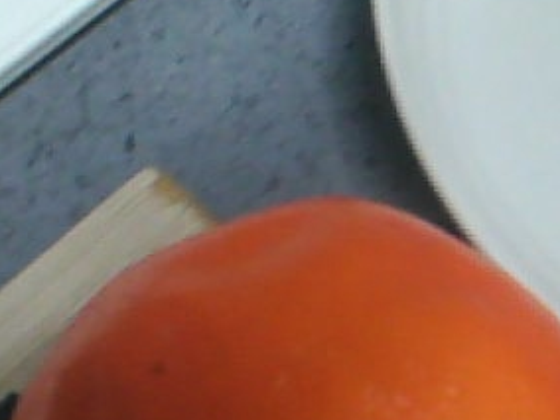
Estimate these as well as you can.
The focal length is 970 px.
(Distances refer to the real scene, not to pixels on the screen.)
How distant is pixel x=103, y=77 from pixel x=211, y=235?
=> 11 centimeters
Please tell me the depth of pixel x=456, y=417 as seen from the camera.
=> 9 centimeters
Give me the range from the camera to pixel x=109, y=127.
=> 21 centimeters
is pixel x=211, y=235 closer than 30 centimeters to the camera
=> Yes
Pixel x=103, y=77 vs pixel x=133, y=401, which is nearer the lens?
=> Pixel x=133, y=401
